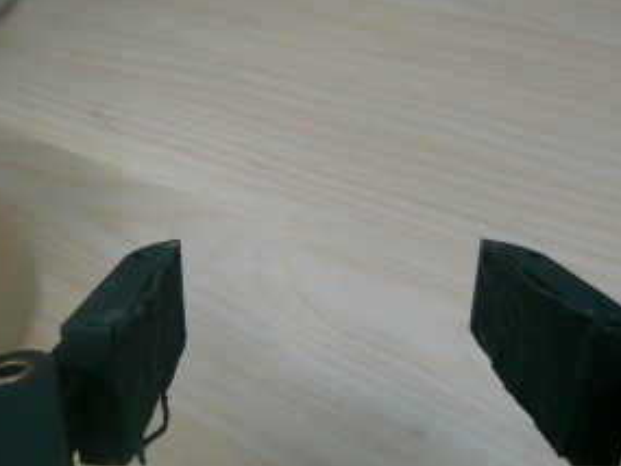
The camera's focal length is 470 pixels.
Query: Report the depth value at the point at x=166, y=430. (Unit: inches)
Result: 5.7 inches
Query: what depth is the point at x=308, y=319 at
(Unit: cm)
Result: 17.1 centimeters
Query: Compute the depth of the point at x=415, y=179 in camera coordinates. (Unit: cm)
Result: 21.6 centimeters
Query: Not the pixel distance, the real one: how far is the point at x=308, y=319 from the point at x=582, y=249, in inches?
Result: 4.5 inches
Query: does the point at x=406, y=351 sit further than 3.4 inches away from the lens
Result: yes
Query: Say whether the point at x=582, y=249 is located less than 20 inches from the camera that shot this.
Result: yes
